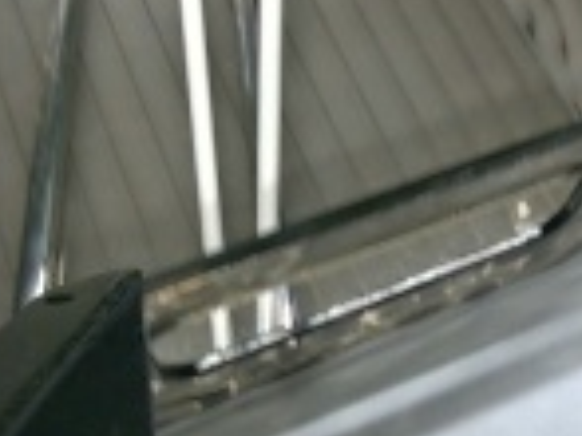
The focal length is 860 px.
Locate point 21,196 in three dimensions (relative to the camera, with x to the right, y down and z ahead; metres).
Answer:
(-0.062, -0.005, 0.212)

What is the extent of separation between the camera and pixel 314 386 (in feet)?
0.624

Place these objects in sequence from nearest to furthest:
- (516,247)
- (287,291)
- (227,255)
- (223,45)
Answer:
(227,255) < (287,291) < (516,247) < (223,45)

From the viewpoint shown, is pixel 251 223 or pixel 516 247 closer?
pixel 516 247

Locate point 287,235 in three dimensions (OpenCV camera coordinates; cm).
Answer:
(0.0, 0.3, 12.2)

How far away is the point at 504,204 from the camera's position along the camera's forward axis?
0.149 metres

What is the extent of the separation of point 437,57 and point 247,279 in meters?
0.117

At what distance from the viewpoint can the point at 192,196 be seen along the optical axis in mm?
210

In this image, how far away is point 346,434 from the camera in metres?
0.185

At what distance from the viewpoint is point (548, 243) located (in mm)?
176

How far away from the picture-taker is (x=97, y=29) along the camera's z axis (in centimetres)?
23.2

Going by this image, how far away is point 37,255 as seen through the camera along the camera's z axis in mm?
203

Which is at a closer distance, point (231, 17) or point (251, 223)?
point (251, 223)

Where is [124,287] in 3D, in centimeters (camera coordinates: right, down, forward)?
(-1.7, 0.7, 9.3)

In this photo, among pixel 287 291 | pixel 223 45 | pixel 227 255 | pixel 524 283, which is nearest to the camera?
pixel 227 255

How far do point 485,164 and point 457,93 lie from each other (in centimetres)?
9.6

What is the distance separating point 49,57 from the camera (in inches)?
9.00

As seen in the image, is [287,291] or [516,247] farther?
[516,247]

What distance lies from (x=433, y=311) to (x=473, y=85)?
0.064m

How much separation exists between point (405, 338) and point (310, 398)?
0.025 meters

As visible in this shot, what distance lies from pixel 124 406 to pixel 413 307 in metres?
0.098

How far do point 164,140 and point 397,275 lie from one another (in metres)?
0.082

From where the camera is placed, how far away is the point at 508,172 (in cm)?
13.1
